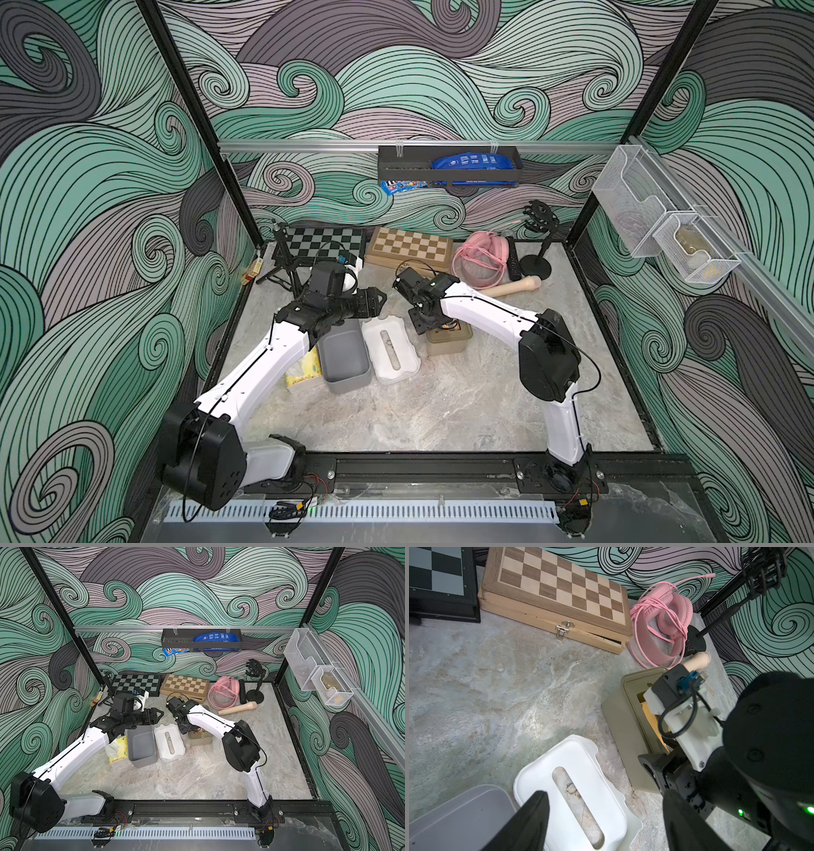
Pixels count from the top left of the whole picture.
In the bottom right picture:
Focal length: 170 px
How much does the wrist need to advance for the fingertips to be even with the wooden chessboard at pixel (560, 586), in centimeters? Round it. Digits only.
33
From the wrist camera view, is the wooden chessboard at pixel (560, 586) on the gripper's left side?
Yes.
